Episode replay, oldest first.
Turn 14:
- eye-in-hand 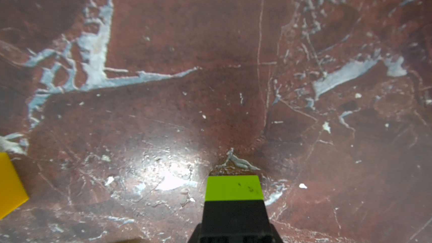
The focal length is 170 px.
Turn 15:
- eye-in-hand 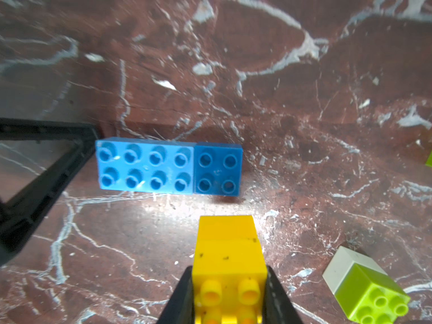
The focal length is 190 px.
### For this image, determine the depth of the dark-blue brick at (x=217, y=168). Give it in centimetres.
That's 12.8 cm.

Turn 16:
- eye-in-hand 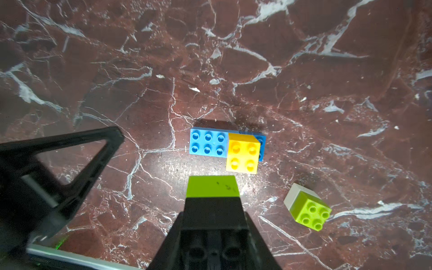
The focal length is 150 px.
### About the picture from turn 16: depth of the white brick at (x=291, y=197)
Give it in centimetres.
The camera is 21.1 cm from the white brick at (x=291, y=197).

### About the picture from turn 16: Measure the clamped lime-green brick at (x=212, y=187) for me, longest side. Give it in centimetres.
3.2 cm end to end.

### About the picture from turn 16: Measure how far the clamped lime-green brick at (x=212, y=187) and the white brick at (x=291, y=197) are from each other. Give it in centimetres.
Best guess: 16.8 cm.

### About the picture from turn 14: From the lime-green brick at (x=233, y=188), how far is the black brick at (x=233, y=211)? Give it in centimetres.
roughly 1.5 cm

